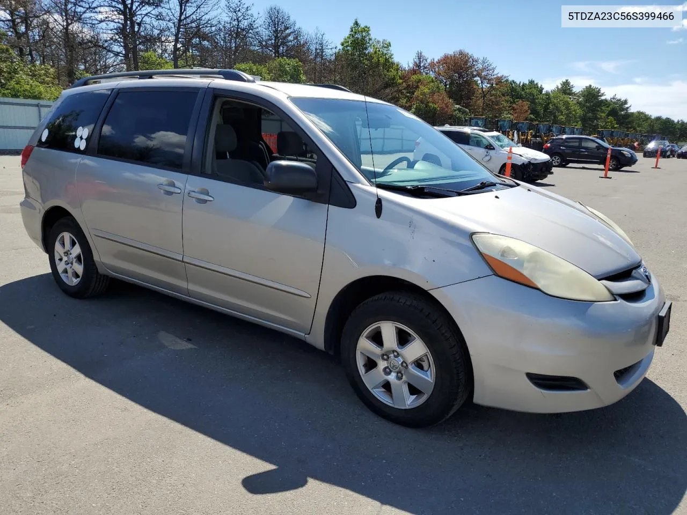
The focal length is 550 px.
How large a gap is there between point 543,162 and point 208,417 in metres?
16.7

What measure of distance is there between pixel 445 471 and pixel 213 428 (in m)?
1.25

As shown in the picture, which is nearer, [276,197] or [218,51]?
[276,197]

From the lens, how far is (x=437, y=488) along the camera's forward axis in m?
2.54

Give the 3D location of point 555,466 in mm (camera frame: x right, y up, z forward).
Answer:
(1060, -1046, 2742)

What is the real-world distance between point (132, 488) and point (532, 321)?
1984mm

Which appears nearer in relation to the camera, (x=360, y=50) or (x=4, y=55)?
(x=4, y=55)

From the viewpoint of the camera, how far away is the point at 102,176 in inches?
166

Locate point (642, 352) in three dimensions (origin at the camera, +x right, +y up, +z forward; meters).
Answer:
(1.50, -0.48, 2.75)

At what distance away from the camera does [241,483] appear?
2.54m

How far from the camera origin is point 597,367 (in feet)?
8.51

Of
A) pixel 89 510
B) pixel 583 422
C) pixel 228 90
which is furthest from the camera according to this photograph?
pixel 228 90

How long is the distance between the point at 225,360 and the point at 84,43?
31838 mm

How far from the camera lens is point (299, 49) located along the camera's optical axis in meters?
51.5

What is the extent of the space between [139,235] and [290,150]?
4.22 feet

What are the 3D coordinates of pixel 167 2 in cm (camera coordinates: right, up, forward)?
(-972, 1412, 3031)

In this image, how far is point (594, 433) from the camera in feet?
9.95

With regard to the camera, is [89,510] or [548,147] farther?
[548,147]

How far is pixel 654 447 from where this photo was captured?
2895mm

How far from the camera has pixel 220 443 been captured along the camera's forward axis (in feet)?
9.32

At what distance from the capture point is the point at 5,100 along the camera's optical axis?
2191cm

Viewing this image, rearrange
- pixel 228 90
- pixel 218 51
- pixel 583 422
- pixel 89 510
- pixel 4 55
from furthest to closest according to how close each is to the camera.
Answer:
1. pixel 218 51
2. pixel 4 55
3. pixel 228 90
4. pixel 583 422
5. pixel 89 510

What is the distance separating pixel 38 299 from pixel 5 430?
217 centimetres
